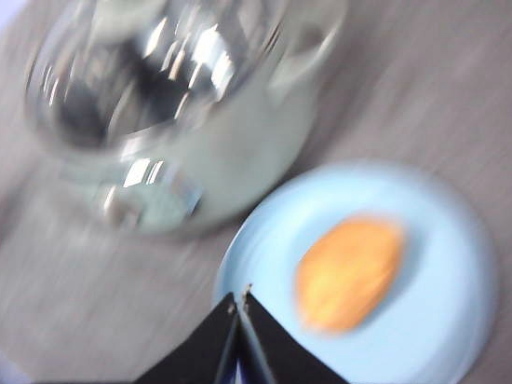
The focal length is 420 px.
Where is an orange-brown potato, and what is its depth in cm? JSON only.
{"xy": [346, 272], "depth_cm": 28.8}
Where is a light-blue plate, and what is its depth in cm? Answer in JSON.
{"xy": [424, 335], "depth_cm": 30.5}
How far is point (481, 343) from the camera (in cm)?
29.2
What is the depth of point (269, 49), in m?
0.30
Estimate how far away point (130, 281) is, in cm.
41.4
